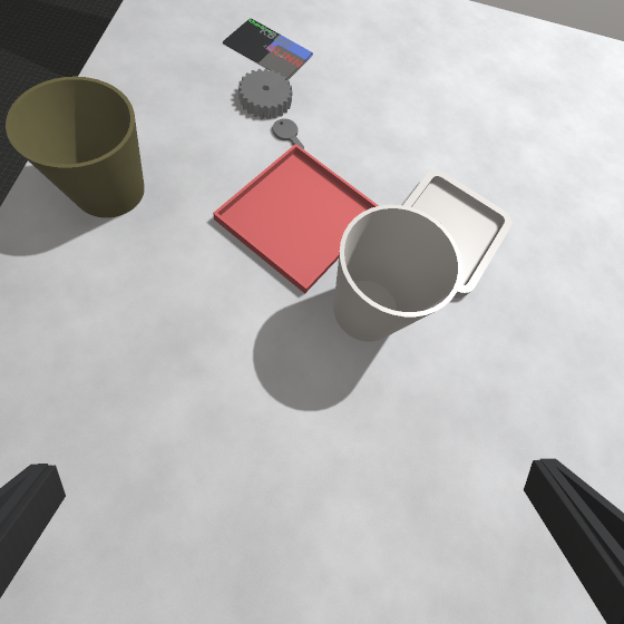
<question>Taking depth into account, what's the distance between the card near (x=267, y=48) and the cup near (x=393, y=271), in meters?</question>
<answer>0.303 m.</answer>
<question>Checking: how far is the cup near (x=393, y=271) from my camera right now, in meters?</question>
<answer>0.325 m.</answer>
<question>How far into the scene is the spot at (x=523, y=495), counting from the camera, in meters?</question>
<answer>0.301 m.</answer>
<question>Taking depth into account, what's the distance between the key near (x=286, y=132) and the gear near (x=265, y=94), in meters?</question>
<answer>0.044 m.</answer>
<question>Quick check: how far is the spot at (x=214, y=208) from the spot at (x=2, y=126), in meters?</question>
<answer>1.156 m.</answer>
<question>Can you tell if the gear near (x=265, y=94) is more than 0.8 m away from the camera?</question>
<answer>No.</answer>
<question>distance from camera to the card near (x=267, y=48), in meters?</question>
<answer>0.439 m.</answer>
<question>Distance between the tray near (x=294, y=216) and the spot at (x=304, y=434) please
Give it in meters.</question>
<answer>0.189 m.</answer>
